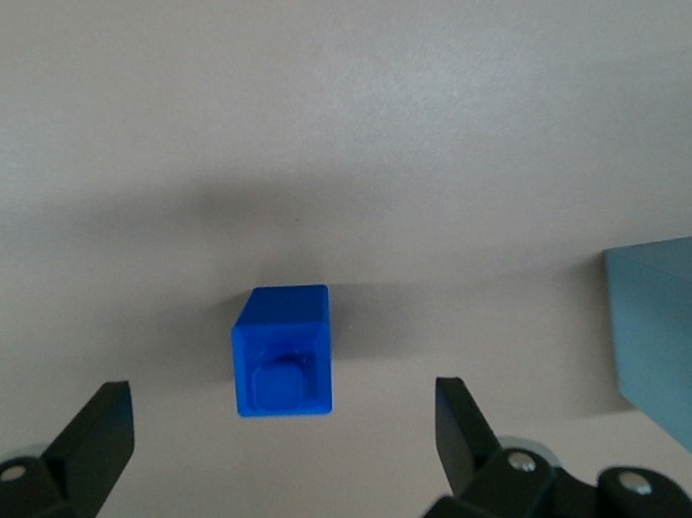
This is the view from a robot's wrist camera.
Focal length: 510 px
How far are you from the small bright blue plastic block at [280, 331]? Measure from the fingertips. Use cm.
Answer:
9.0 cm
